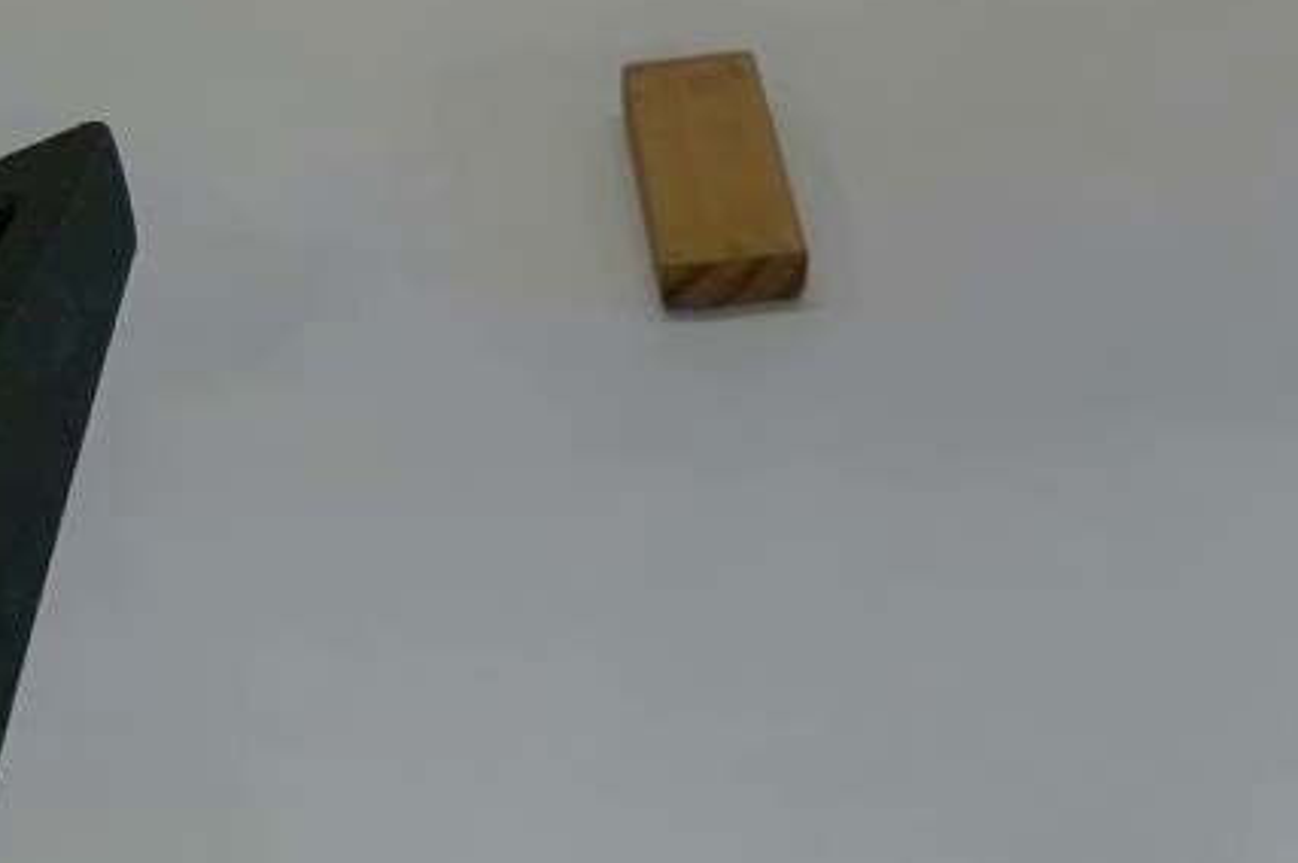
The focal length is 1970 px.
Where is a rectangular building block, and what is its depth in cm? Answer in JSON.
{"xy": [715, 177], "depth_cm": 39.9}
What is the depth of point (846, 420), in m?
0.377
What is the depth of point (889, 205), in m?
0.417
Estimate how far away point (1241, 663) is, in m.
0.341
